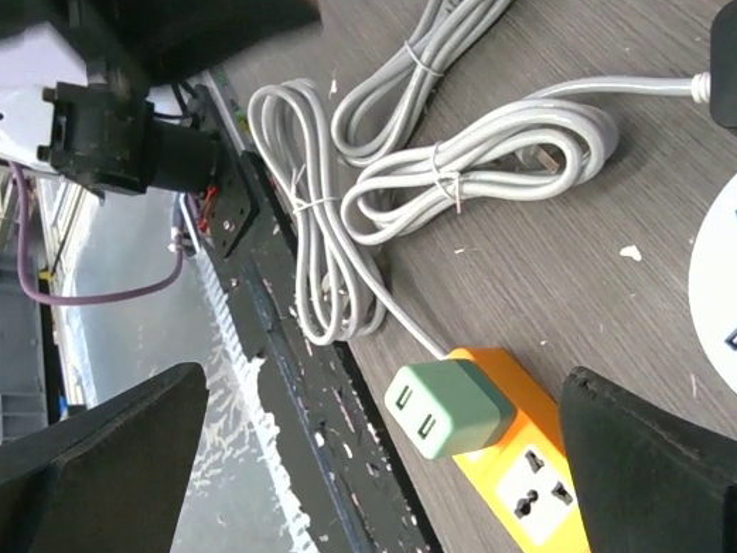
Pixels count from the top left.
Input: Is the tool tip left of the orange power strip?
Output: Yep.
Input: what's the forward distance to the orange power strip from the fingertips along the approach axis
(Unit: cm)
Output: 3.8
